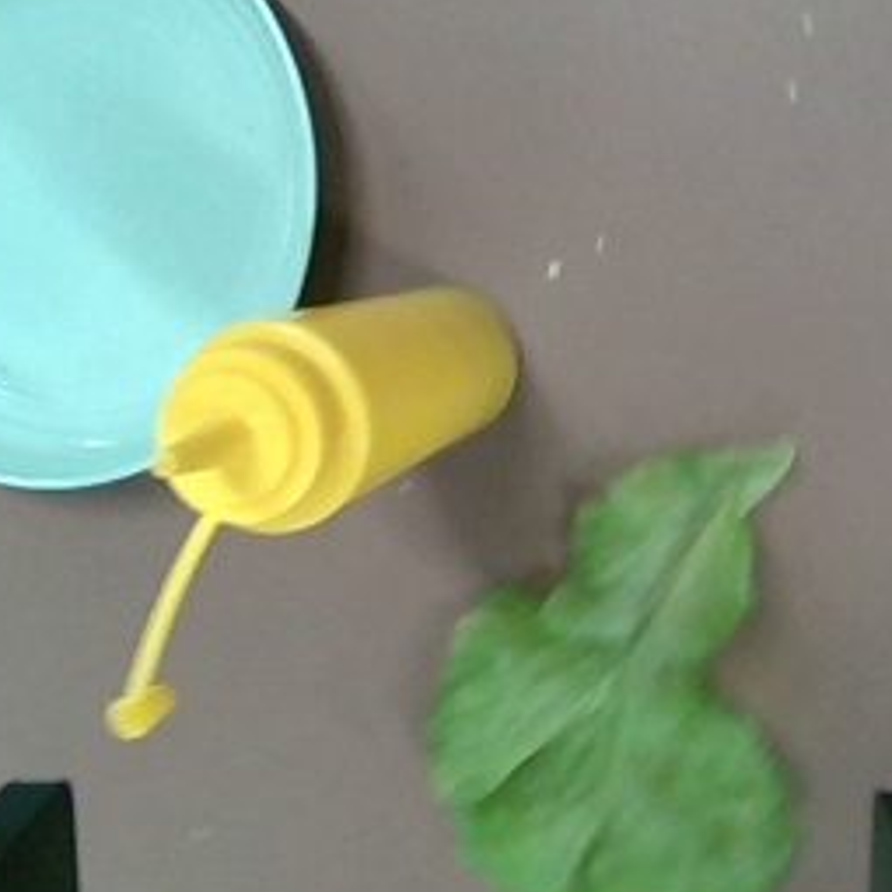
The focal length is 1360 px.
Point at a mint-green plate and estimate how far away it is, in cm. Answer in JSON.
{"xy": [43, 155], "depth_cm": 44.7}
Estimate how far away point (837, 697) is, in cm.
41.4
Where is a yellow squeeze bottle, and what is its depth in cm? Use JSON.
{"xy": [299, 411], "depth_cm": 28.2}
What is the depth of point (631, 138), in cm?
41.1
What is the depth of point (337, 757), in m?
0.452
